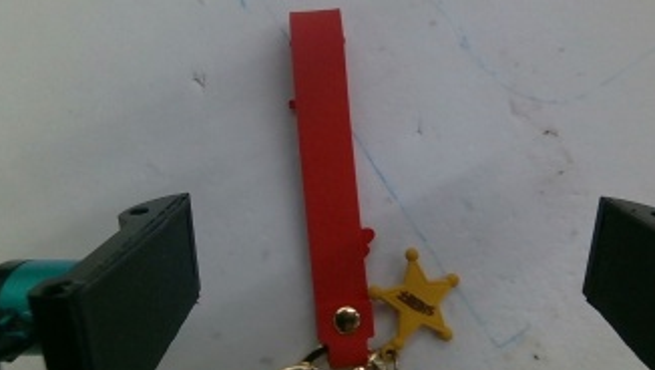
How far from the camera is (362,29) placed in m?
0.15

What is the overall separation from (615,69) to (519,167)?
57 millimetres

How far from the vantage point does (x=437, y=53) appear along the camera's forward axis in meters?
0.15

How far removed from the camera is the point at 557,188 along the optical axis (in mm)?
147

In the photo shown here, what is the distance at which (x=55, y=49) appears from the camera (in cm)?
14.2

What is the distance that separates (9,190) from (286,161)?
82 mm

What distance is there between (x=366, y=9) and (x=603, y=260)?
110mm

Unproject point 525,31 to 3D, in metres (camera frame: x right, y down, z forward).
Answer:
(0.073, -0.057, 0.158)

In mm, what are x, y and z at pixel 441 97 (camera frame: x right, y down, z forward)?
(39, -30, 150)

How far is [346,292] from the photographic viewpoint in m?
0.13

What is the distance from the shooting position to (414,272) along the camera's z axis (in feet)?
0.43

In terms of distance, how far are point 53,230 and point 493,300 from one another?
0.449ft

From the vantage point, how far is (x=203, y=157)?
0.457 feet

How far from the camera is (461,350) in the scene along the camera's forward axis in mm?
134

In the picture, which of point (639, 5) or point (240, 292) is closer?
point (240, 292)

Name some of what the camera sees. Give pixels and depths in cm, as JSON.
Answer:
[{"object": "yellow star charm", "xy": [414, 298], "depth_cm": 13.0}, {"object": "red strap keychain", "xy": [328, 186], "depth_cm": 13.2}]
